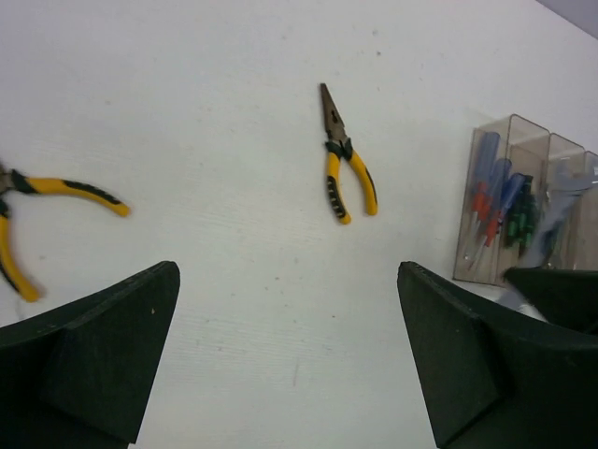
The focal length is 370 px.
the spot at (492, 280) or the spot at (161, 289) nearer to camera
Answer in a sentence.
Answer: Between the spot at (492, 280) and the spot at (161, 289), the one more in the foreground is the spot at (161, 289).
the spot at (114, 65) or the spot at (460, 56) nearer to camera
Answer in a sentence.
Answer: Between the spot at (114, 65) and the spot at (460, 56), the one more in the foreground is the spot at (114, 65).
the spot at (320, 277) or the bins seen at (524, 131) nearer to camera
Answer in a sentence.
Answer: Between the spot at (320, 277) and the bins seen at (524, 131), the one more in the foreground is the spot at (320, 277).
the spot at (57, 251) or the spot at (299, 18) nearer to camera
Answer in a sentence.
Answer: Between the spot at (57, 251) and the spot at (299, 18), the one more in the foreground is the spot at (57, 251).
What's the 3D distance the spot at (114, 65) to the bins seen at (524, 131)? Answer in a sentence.
Answer: The 3D distance between the spot at (114, 65) and the bins seen at (524, 131) comes to 51.6 cm.
